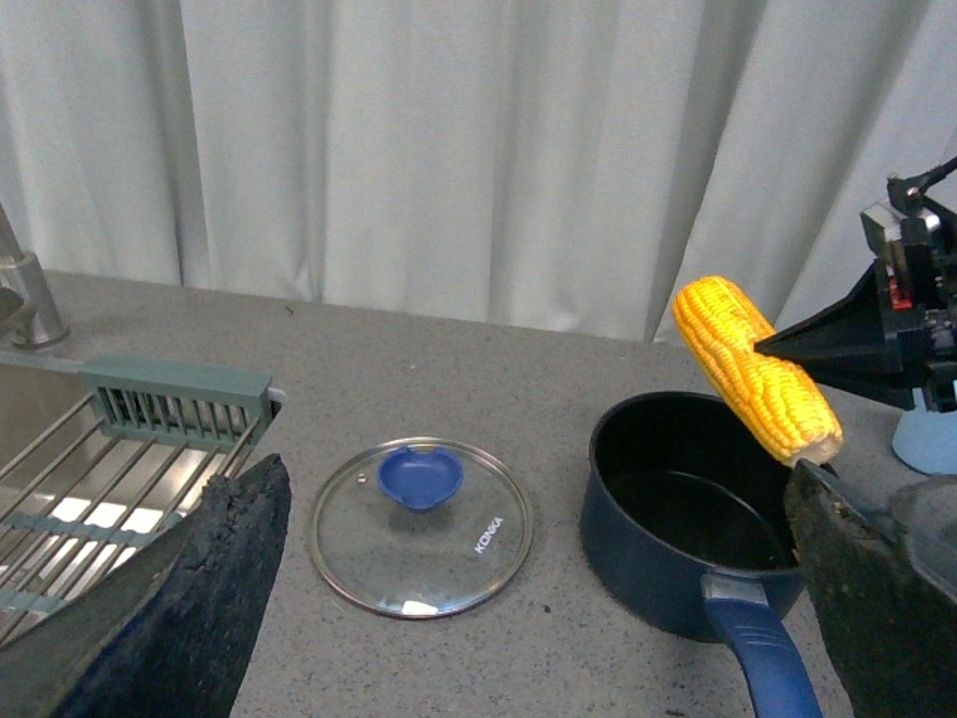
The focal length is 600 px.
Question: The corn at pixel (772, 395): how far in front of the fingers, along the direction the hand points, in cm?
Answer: About 17.3 centimeters

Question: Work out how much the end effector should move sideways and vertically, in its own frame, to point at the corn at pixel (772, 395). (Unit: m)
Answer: 0.138 meters to the right, 0.094 meters down

